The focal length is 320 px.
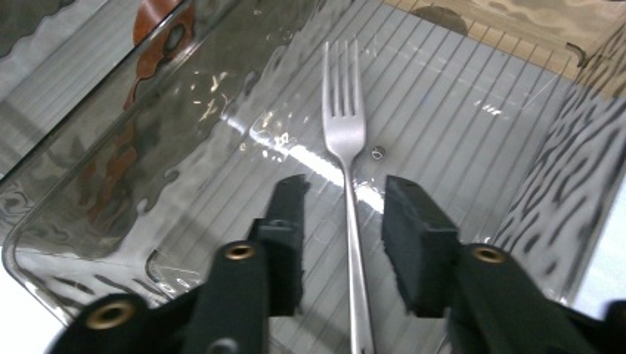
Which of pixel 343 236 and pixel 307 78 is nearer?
pixel 343 236

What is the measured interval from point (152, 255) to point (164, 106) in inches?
3.25

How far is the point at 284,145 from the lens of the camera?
191mm

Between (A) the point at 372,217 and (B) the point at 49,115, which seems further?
(B) the point at 49,115

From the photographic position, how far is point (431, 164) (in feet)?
0.588

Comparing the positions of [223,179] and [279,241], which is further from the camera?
[223,179]

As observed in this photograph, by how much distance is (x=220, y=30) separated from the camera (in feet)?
0.509

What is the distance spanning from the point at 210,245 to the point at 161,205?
0.128ft

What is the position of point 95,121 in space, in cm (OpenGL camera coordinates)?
(-8.7, 2.3, -12.7)

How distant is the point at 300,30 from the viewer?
211mm

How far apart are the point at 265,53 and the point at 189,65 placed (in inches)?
2.20

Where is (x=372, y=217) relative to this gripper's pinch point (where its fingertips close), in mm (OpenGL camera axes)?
(24, -13, -60)

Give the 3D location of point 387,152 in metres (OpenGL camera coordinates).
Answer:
(0.043, 0.015, -0.184)

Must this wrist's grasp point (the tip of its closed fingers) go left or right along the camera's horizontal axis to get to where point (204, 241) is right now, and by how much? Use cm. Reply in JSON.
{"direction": "left", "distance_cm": 6.8}

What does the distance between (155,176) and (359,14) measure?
17.0 centimetres

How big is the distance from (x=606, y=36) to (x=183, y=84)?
0.760ft

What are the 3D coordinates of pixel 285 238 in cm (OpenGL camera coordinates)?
(-0.6, -1.4, -7.4)

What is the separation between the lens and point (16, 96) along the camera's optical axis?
22.5cm

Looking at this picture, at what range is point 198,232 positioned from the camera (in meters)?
0.179

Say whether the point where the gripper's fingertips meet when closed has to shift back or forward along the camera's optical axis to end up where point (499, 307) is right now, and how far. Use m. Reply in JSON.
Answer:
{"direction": "back", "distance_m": 0.058}

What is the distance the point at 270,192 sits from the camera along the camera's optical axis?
182 millimetres

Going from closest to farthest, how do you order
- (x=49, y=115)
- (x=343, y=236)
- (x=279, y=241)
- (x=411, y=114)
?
(x=279, y=241)
(x=343, y=236)
(x=411, y=114)
(x=49, y=115)

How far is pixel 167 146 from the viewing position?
17.0 centimetres

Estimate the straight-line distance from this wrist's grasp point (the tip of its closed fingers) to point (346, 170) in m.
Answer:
0.069

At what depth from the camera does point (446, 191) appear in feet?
0.569

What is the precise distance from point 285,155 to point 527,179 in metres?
0.133

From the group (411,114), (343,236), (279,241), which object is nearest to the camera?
(279,241)
